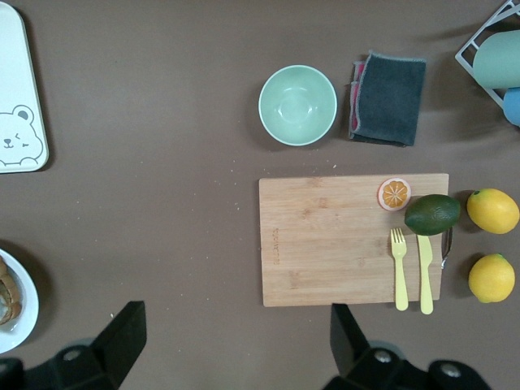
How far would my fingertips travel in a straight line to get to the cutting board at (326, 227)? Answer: 40.8 cm
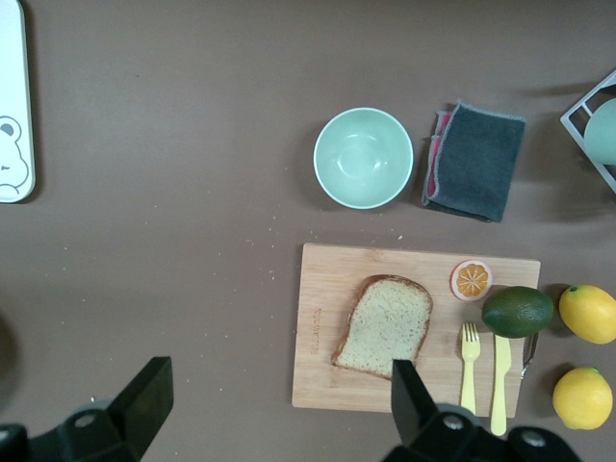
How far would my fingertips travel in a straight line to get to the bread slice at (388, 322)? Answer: 36.9 cm
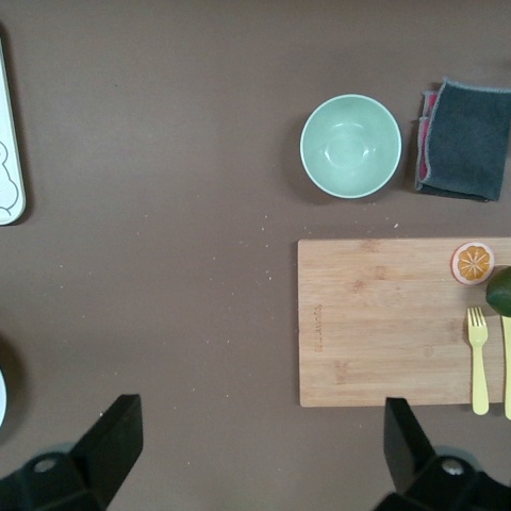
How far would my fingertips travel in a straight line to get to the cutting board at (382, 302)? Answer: 41.4 cm
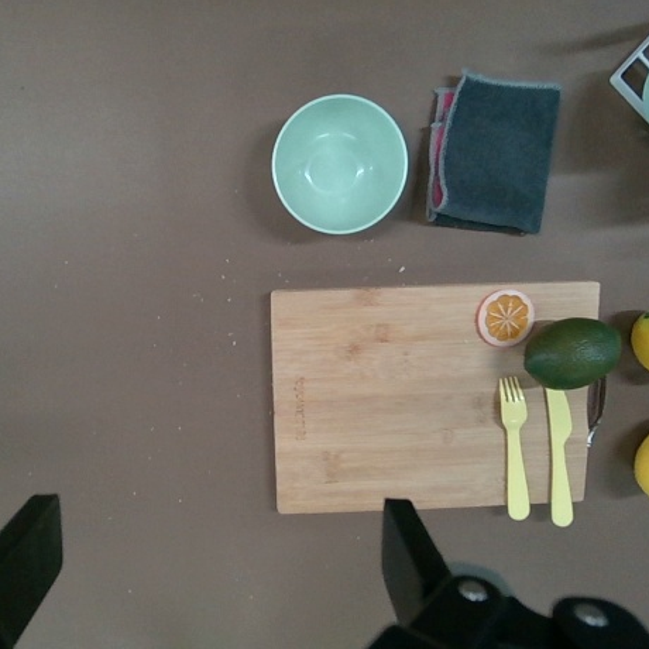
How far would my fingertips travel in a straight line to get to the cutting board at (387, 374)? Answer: 41.1 cm
